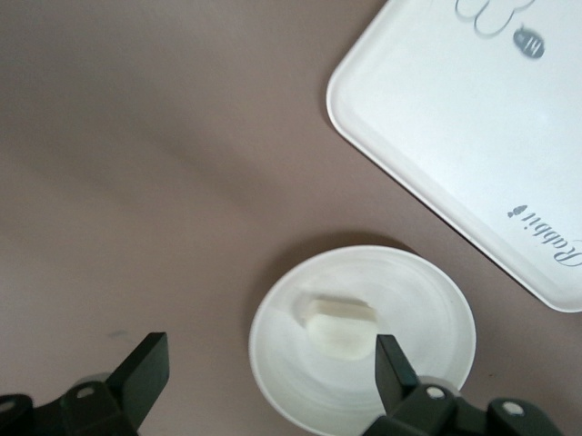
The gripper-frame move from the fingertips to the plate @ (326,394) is four centimetres to the right, twelve centimetres down and sixteen centimetres forward.
